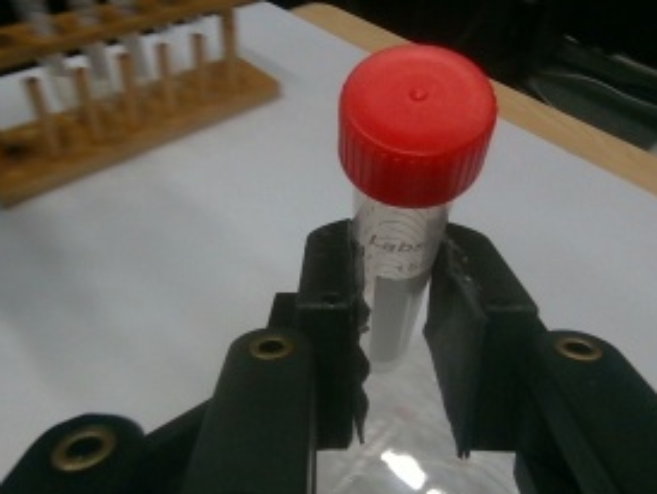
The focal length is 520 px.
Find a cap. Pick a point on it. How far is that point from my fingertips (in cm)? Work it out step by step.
Where the fingertips would meet: pixel (383, 269), depth ≈ 11.2 cm
Cap: pixel (418, 109), depth ≈ 6.6 cm
Ahead = object depth − fingertip depth = 6.6 − 11.2 = -4.6 cm
Right of the fingertips ≈ 0.1 cm
Down from the fingertips ≈ -2.3 cm
Total distance = √(ahead² + right² + down²) = √((-4.6)² + 0.1² + (-2.3)²) = 5.1 cm
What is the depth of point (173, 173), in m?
0.38
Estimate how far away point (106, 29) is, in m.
0.35
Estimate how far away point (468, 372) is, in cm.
7.8
